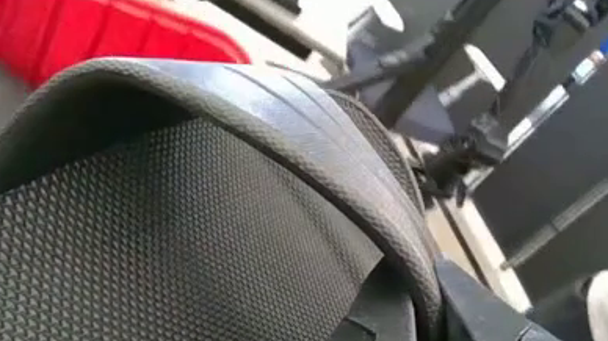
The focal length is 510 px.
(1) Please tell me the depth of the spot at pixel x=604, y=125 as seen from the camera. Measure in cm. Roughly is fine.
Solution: Roughly 232 centimeters
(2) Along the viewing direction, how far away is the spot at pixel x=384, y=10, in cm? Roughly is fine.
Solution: Roughly 179 centimeters
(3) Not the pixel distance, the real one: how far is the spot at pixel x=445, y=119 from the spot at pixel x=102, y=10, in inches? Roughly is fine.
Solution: Roughly 72 inches
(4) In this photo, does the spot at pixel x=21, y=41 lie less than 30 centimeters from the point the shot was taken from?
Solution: No
